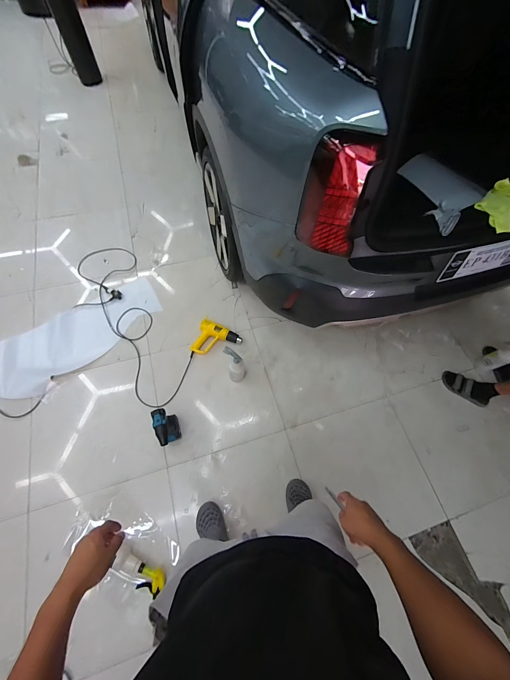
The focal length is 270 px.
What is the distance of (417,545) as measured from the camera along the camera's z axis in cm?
116.9

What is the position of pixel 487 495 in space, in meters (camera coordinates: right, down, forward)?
(1.092, 0.727, 1.253)

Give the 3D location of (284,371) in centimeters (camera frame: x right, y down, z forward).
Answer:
(16.4, 17.5, 149.2)

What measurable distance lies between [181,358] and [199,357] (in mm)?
128

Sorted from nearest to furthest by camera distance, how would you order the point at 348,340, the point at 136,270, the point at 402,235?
the point at 402,235 → the point at 348,340 → the point at 136,270

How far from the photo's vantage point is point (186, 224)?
6.785 ft

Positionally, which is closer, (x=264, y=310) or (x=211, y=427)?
(x=211, y=427)

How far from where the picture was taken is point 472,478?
1.29m

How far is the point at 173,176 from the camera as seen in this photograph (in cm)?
187.9

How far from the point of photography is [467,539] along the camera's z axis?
1188mm

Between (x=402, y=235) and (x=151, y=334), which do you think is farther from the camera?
(x=151, y=334)

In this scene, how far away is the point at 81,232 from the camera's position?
1.77 metres

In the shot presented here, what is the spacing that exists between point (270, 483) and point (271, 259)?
3.393 feet

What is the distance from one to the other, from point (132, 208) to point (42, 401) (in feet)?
4.37

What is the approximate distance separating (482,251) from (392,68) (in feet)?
2.39

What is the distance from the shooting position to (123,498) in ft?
4.03

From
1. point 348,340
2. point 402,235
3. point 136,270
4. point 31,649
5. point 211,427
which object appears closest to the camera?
point 31,649

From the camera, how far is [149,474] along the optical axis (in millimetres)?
1268

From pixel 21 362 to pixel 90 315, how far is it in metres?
0.40

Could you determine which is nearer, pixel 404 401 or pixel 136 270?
pixel 404 401

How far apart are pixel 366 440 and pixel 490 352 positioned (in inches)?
34.37

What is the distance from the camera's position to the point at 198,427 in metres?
1.35

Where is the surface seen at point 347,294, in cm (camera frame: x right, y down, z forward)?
(39.1, -19.3, 112.7)
